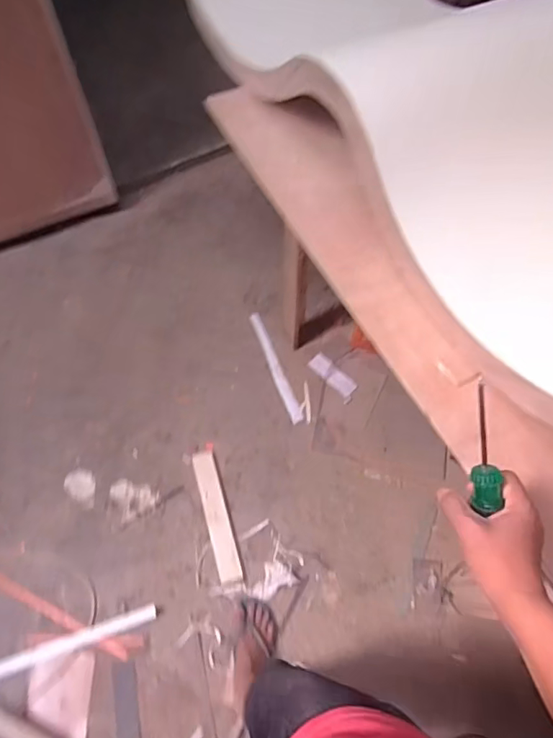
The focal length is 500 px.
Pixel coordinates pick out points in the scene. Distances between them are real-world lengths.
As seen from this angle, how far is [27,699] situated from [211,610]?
0.478m

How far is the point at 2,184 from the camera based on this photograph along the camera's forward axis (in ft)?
5.810

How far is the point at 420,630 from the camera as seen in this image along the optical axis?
4.261 ft

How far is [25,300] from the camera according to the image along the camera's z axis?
1830 mm

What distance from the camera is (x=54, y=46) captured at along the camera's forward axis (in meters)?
1.454

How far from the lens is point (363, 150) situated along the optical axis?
0.765 meters

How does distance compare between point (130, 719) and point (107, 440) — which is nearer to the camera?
point (130, 719)

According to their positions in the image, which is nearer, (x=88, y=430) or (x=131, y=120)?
(x=88, y=430)

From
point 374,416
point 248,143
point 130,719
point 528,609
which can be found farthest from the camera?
point 374,416

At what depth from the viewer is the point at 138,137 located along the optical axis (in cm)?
226.4

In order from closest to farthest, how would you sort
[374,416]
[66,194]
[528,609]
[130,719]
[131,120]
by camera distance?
[528,609] → [130,719] → [374,416] → [66,194] → [131,120]

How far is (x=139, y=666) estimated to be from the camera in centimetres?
126.0

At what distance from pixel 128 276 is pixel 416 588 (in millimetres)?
1447

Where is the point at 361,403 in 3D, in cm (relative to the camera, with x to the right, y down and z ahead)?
(28.0, 11.4, 163.8)

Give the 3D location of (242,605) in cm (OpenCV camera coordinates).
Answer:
(-9.1, 62.6, 132.3)

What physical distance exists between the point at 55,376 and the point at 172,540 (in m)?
0.679

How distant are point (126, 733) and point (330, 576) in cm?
61.6

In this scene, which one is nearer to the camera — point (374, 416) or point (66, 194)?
point (374, 416)

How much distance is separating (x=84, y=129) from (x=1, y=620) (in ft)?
4.994

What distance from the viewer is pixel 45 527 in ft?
4.749

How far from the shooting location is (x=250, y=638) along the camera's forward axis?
4.161 ft

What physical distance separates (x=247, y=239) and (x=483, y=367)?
1407mm

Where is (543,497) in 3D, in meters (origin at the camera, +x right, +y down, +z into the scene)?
(0.343, 0.165, 0.643)
